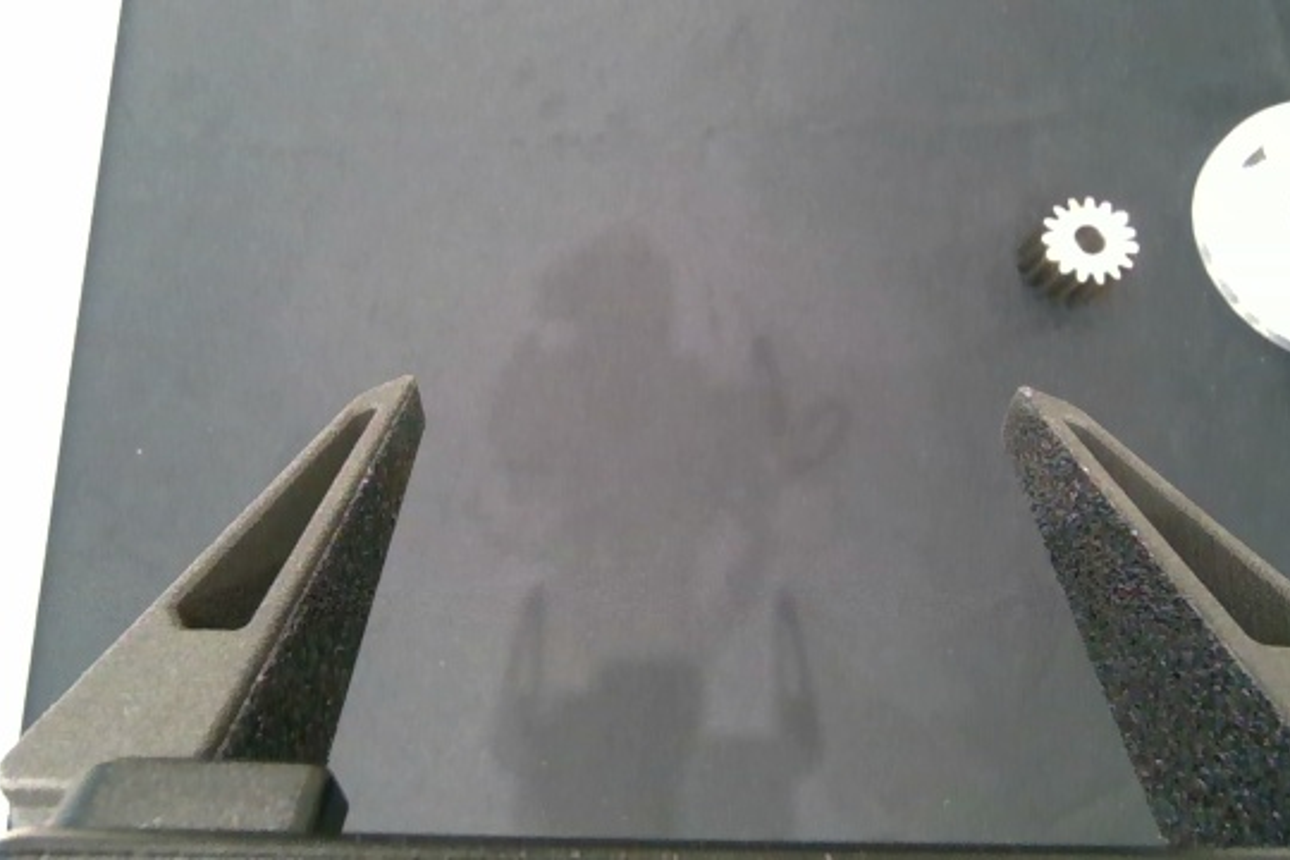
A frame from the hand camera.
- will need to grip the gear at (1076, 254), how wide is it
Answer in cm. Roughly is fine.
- I'd say 4cm.
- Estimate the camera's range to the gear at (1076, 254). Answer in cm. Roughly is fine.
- 34cm from the camera.
